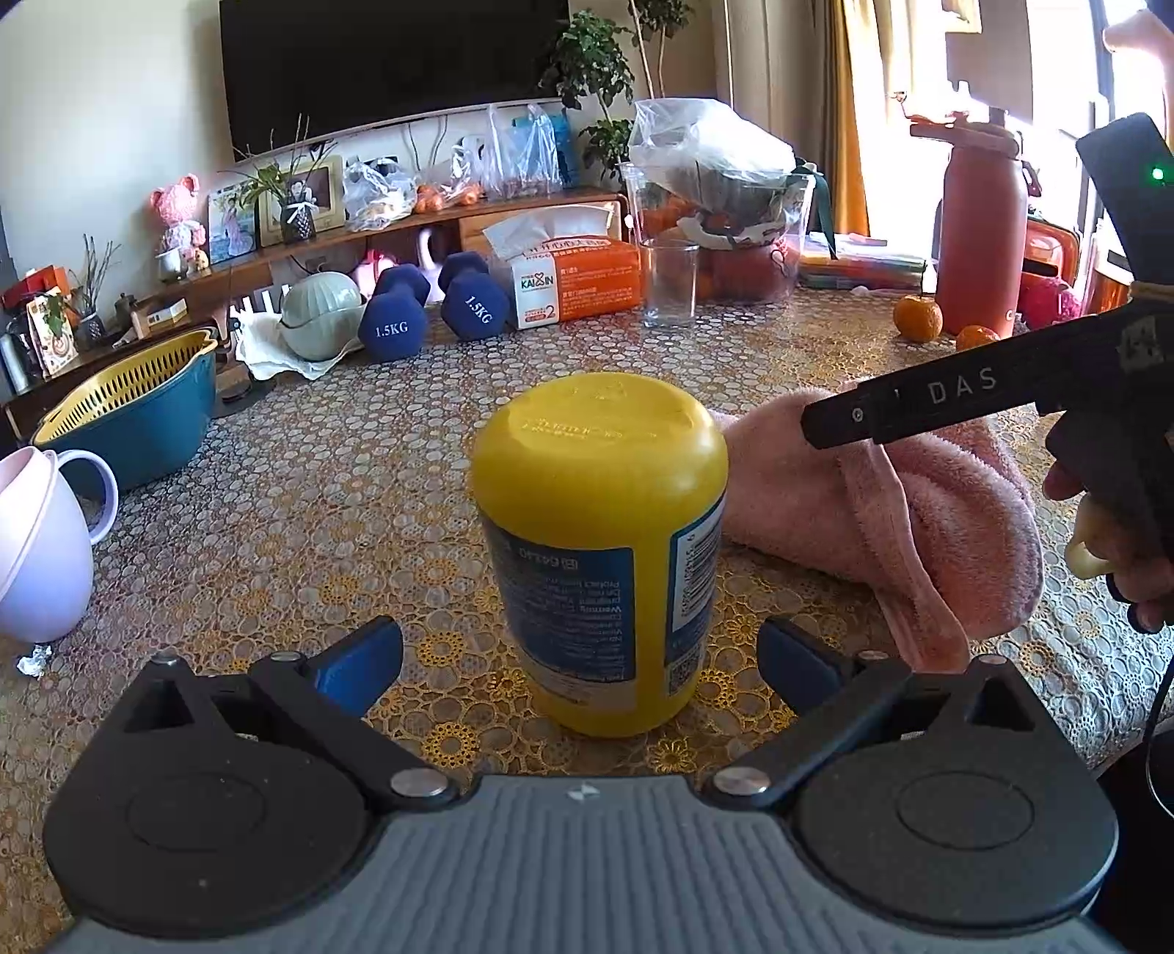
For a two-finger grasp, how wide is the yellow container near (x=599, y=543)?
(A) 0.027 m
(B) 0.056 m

(B)

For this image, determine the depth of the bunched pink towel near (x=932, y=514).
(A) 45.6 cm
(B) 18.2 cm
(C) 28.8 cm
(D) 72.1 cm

(B)

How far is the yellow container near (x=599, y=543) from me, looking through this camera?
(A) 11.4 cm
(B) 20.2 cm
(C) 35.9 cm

(A)

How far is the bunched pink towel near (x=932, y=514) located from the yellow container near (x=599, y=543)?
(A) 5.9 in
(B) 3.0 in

(A)

